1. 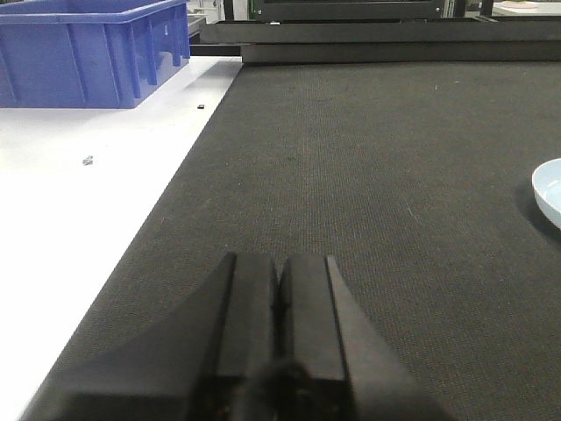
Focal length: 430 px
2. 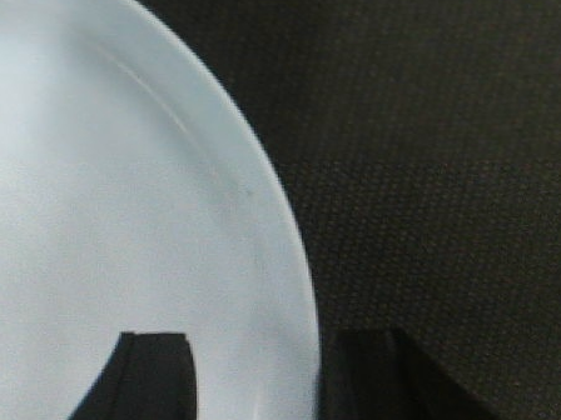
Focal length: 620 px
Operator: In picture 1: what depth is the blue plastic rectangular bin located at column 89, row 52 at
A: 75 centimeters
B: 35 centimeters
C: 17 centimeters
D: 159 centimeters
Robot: A: 75 centimeters
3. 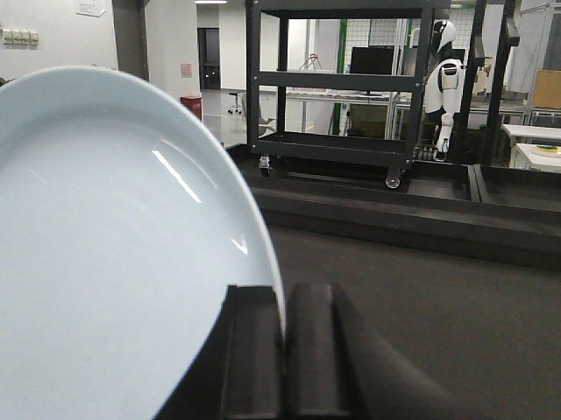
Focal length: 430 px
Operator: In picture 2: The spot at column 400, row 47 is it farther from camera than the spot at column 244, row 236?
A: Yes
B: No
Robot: A: Yes
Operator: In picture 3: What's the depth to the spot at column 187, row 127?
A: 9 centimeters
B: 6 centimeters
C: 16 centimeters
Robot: C: 16 centimeters
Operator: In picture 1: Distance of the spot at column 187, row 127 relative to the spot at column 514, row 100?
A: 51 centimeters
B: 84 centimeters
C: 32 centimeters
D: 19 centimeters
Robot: A: 51 centimeters
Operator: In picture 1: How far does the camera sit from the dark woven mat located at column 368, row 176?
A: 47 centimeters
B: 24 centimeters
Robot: A: 47 centimeters
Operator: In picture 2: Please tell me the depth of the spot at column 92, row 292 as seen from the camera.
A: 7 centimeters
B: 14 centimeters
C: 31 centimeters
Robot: B: 14 centimeters
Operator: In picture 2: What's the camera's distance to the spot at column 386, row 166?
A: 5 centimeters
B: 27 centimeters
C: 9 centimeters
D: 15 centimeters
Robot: D: 15 centimeters
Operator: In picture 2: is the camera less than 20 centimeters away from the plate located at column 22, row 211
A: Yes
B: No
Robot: A: Yes
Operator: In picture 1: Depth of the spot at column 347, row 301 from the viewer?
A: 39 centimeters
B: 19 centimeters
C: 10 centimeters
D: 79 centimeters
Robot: C: 10 centimeters
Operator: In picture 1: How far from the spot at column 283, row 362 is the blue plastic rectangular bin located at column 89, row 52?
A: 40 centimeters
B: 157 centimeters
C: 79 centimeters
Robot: C: 79 centimeters
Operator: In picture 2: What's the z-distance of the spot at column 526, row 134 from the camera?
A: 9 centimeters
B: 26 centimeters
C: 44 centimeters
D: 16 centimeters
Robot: D: 16 centimeters
